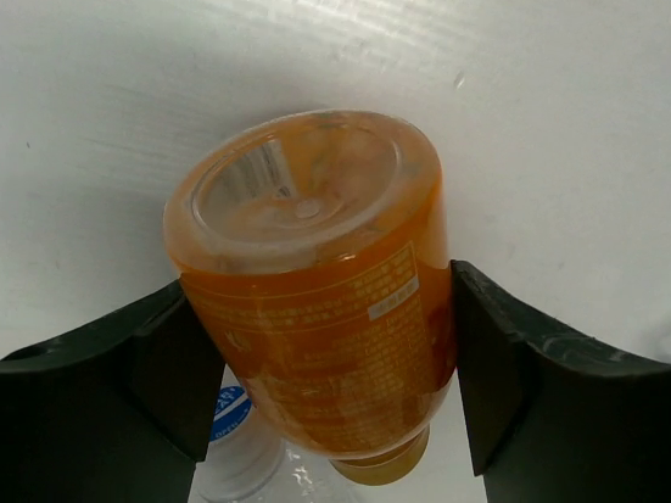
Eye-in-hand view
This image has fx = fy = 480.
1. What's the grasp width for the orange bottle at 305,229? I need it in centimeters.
My estimate is 6.1 cm.
